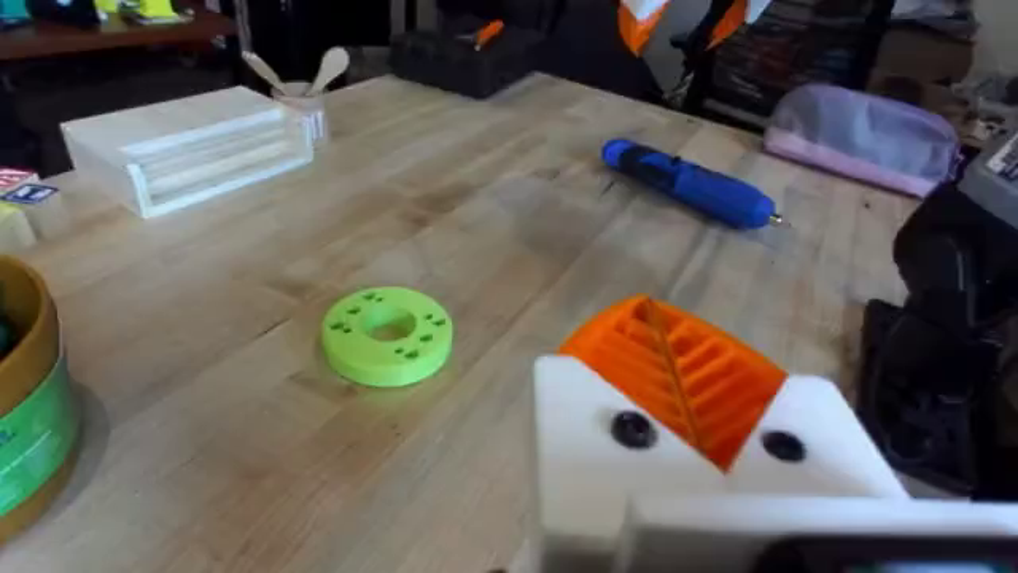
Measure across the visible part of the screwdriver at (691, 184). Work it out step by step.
Real size ≈ 4.6 cm
Opposite edges: (682, 206), (699, 166)
Size in the image = √((699 − 682)² + (206 − 166)²) = 43 px
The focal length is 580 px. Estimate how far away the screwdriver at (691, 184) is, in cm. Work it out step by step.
Distance from the camera = focal length × real size ÷ size in the image = 580 × 4.6 ÷ 43 = 62.0 cm
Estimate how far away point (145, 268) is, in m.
0.464
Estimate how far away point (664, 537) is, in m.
0.082
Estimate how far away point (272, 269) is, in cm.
48.0
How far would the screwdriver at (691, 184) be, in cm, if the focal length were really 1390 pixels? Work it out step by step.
Distance from the camera = focal length × real size ÷ size in the image = 1390 × 4.6 ÷ 43 = 148.7 cm
